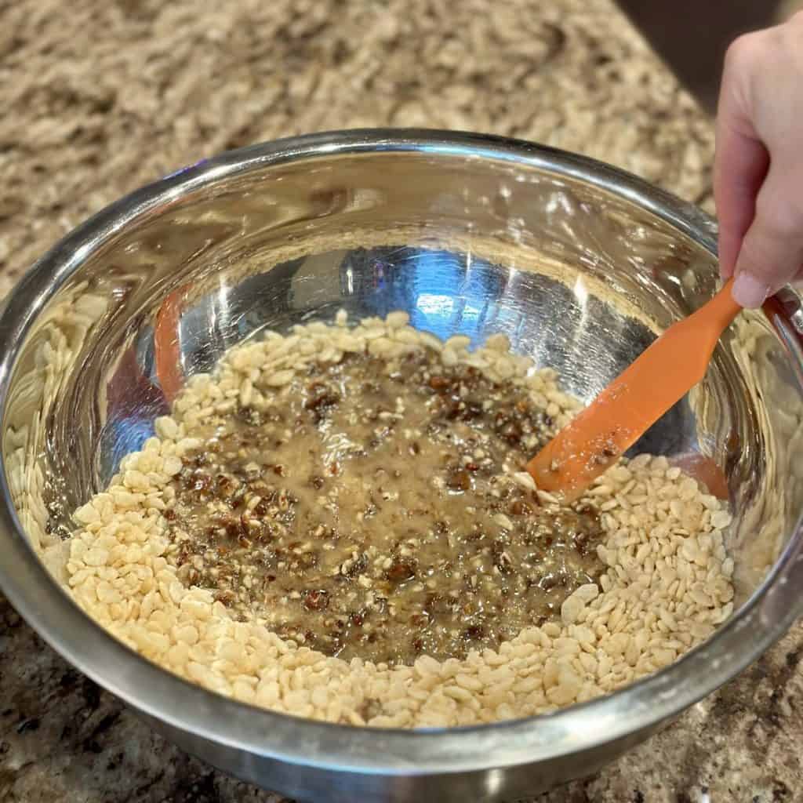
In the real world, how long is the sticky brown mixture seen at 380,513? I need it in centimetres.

Around 17.4 centimetres, longest side.

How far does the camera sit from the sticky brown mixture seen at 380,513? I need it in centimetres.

About 58.7 centimetres.

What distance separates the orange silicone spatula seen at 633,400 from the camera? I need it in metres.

0.581 metres from the camera.

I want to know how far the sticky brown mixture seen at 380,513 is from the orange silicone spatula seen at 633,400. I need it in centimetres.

11.4 centimetres

